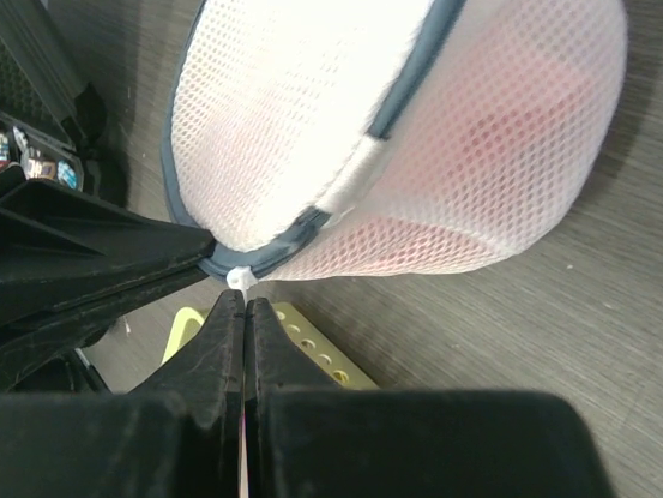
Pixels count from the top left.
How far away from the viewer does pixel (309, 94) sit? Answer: 16 centimeters
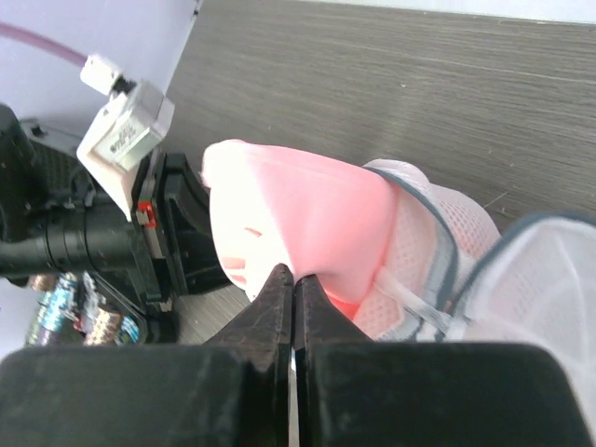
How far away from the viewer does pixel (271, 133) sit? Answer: 49 centimeters
